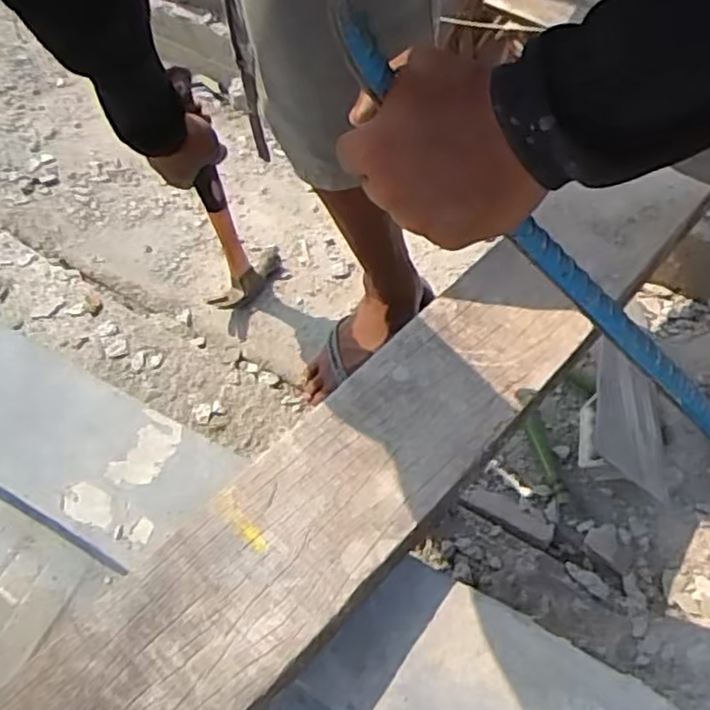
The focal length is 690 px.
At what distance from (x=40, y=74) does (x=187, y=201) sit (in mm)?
459

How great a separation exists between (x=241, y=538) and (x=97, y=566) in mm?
199

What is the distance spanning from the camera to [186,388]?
0.739 metres

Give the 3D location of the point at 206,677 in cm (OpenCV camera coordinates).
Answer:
(-9.0, 19.4, 41.5)

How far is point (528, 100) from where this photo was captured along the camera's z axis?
32.5 centimetres

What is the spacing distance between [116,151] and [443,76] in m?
0.849

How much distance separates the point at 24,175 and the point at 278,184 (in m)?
0.396

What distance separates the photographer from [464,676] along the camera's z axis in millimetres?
471

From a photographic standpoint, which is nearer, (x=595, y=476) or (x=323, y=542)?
(x=323, y=542)

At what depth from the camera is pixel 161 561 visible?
1.494ft

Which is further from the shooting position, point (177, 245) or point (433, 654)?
point (177, 245)

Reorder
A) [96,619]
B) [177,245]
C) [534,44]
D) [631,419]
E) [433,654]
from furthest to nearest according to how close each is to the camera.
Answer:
[177,245], [631,419], [433,654], [96,619], [534,44]

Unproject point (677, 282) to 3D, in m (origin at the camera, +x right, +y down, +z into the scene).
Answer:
(0.411, -0.093, 0.878)

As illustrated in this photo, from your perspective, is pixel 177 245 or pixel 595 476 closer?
pixel 595 476

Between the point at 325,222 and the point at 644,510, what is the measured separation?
1.815ft

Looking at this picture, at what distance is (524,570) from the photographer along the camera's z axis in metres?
0.655

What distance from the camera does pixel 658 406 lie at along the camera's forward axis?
2.501 feet

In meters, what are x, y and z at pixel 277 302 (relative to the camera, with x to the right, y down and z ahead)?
(-0.101, -0.069, 0.897)

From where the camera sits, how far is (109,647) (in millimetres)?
424

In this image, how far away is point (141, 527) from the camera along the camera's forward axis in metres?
0.537

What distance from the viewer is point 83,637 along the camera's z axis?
16.81 inches

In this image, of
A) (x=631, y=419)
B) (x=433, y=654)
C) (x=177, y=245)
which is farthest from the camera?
(x=177, y=245)

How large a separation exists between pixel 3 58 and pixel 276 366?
872 mm
